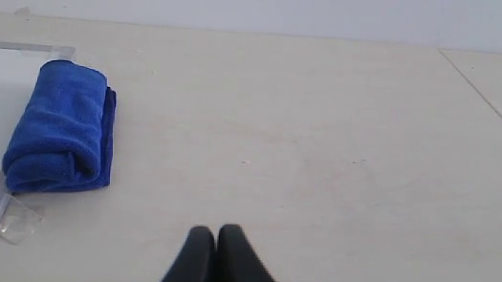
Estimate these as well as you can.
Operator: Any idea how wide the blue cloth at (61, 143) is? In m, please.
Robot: 0.080 m.
